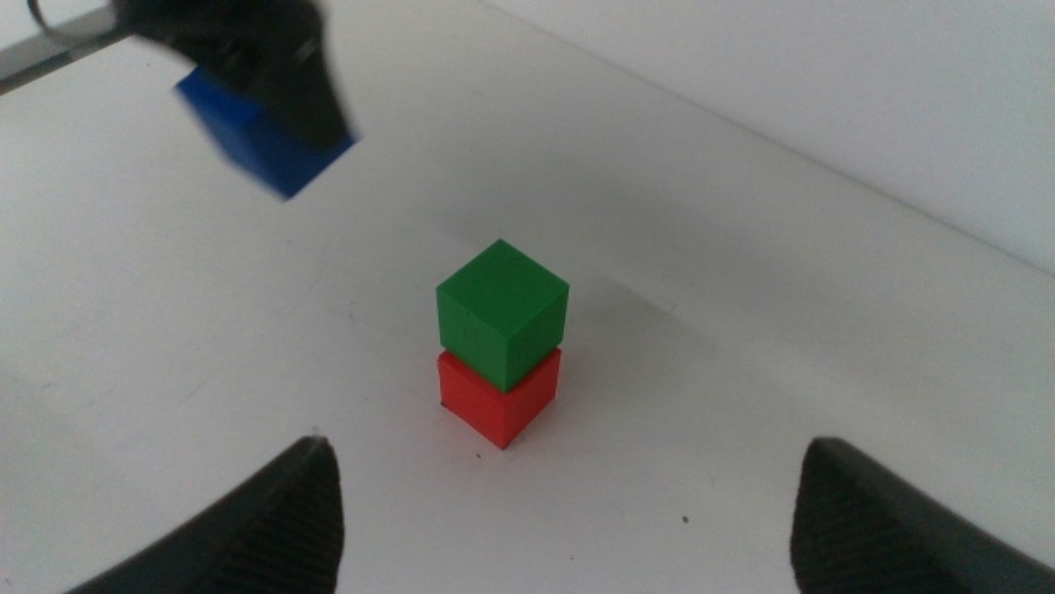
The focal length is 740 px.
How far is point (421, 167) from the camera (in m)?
0.582
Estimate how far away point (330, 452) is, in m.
0.114
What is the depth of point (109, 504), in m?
0.406
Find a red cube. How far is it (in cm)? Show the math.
Location: (500, 411)
Endpoints: (442, 401), (552, 397)
Apparent span = sqrt((552 - 442)^2 + (401 - 397)^2) = 110 px
Real span ≈ 6.6 cm
Depth = focal length * real span / apparent span = 740 * 6.6 / 110 = 44.4 cm
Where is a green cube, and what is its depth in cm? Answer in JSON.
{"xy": [503, 296], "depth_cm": 37.0}
